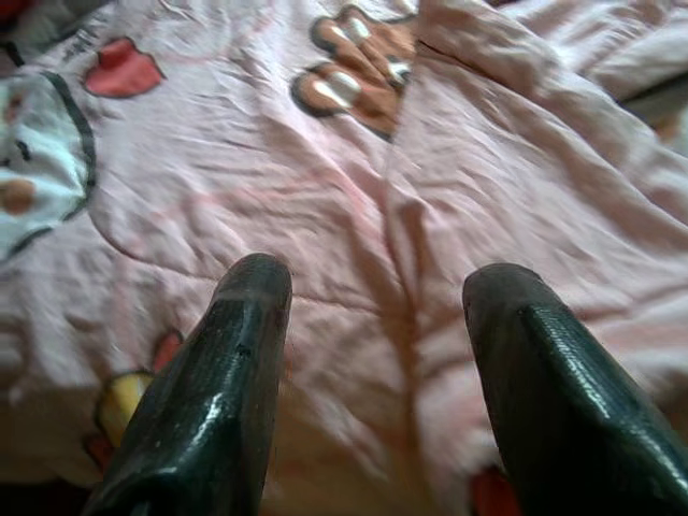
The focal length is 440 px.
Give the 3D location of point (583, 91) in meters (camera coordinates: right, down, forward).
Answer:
(0.153, -0.107, 0.276)

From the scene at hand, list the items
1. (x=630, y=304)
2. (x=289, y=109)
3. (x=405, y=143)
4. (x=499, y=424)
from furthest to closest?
(x=289, y=109)
(x=405, y=143)
(x=630, y=304)
(x=499, y=424)

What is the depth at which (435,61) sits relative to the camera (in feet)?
1.12

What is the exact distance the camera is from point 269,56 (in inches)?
15.90

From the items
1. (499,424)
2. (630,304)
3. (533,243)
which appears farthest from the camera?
(533,243)

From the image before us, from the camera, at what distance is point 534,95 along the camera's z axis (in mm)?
286

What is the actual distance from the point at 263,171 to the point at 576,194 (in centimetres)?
20.7

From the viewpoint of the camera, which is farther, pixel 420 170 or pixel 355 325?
pixel 420 170

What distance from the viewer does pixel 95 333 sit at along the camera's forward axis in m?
0.26

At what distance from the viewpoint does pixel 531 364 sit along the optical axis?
0.218 ft

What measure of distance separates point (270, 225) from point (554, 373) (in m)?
0.24

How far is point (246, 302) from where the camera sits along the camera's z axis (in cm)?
7.4

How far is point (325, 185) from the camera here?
29.8cm

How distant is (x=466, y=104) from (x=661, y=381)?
21.2 cm

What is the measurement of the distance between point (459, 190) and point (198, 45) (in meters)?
0.30

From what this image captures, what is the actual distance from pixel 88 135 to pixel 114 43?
0.362 feet

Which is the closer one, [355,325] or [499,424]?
[499,424]

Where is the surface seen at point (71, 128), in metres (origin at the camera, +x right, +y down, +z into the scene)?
(-0.223, -0.105, 0.347)

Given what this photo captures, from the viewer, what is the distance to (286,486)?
9.84 inches

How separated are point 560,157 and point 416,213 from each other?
0.10 m

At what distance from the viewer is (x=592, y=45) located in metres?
0.33

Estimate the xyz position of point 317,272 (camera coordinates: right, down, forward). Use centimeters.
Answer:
(-1.8, 0.9, 26.4)

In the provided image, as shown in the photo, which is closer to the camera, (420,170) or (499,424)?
(499,424)
